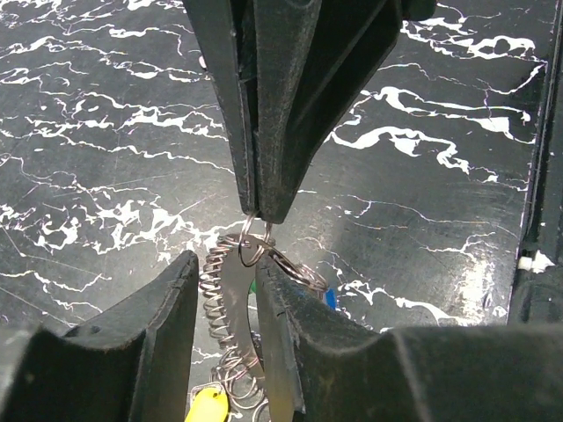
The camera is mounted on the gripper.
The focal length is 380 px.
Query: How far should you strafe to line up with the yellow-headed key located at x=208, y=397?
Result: Left by 1 centimetre.
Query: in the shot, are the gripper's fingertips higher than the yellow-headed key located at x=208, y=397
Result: Yes.
